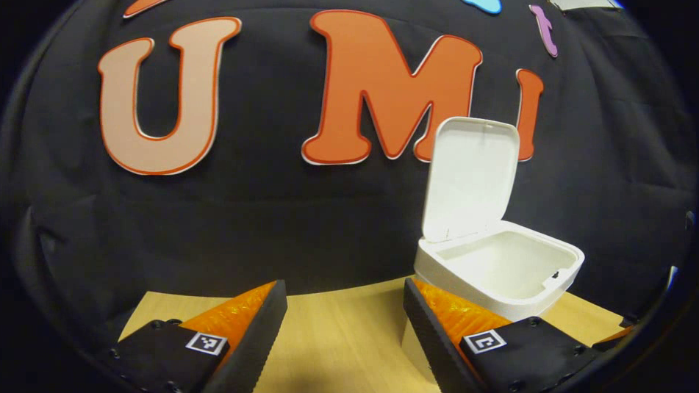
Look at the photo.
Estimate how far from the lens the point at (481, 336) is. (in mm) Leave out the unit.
68

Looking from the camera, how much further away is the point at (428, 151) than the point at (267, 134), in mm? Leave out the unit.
82

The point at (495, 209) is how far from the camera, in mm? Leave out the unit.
370

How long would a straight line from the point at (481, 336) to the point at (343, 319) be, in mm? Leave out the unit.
470

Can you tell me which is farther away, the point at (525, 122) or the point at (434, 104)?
point at (525, 122)

